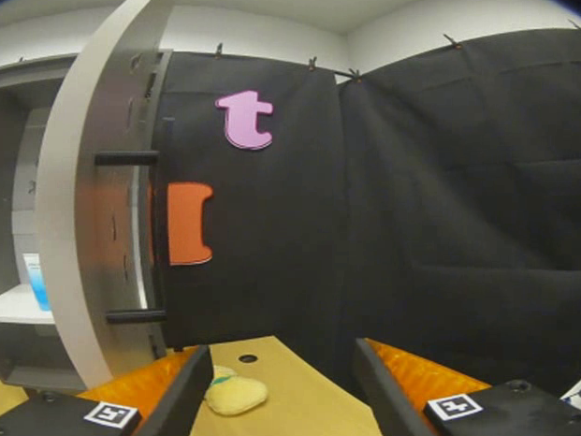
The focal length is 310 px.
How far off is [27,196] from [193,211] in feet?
1.75

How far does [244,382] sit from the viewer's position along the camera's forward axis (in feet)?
2.15

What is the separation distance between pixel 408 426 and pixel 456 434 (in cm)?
1.8

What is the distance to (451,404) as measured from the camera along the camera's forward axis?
0.07 meters

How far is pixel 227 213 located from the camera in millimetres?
1016

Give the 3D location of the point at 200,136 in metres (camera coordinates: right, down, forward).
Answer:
(-0.302, -0.326, 0.985)

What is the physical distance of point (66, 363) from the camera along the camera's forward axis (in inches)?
20.67

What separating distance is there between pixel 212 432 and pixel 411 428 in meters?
0.62

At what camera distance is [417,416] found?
0.07 m

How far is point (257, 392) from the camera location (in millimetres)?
615

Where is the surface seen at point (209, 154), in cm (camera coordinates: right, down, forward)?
(-27.2, -24.9, 99.5)

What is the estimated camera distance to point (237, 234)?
102.7cm

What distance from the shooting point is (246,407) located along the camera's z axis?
1.832 feet

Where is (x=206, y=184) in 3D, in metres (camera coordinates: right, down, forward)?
(-0.278, -0.130, 0.991)

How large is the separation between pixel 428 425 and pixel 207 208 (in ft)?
3.24

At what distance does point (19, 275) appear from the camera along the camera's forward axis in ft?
1.77

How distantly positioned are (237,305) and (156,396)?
0.99 m
